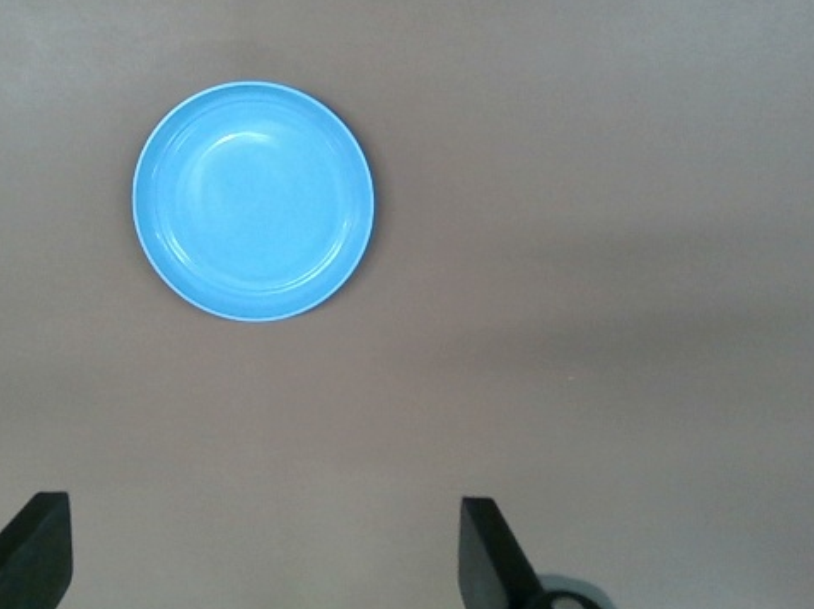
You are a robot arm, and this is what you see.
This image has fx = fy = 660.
1. how much the gripper must go left-right, up-down and front-back for touching the flat blue plate near x=255, y=202?
36 millimetres left, 70 millimetres up and 411 millimetres forward, relative to the hand.
